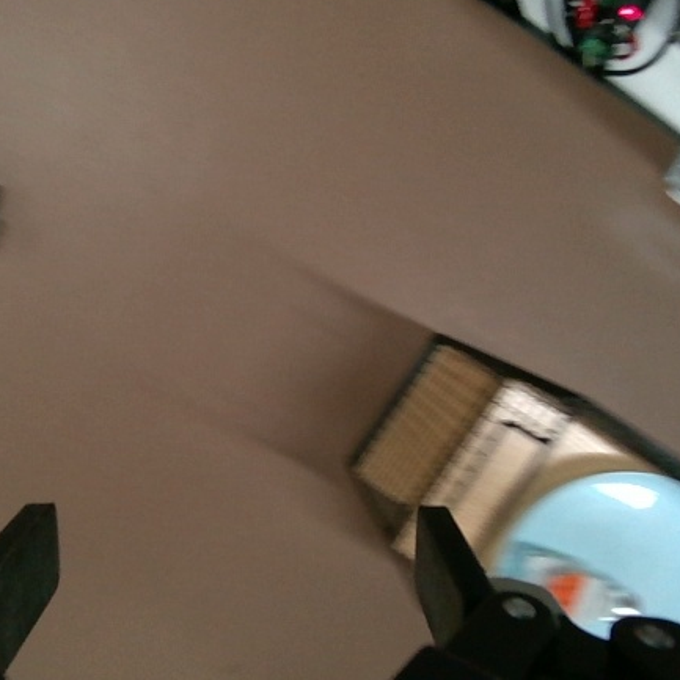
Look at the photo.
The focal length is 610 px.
The lateral offset of the plate at pixel (663,530) from the gripper fingertips is 289 mm right.
Depth-wise, along the approach, the plate at pixel (663,530) lies in front of the fingers by 261 mm.
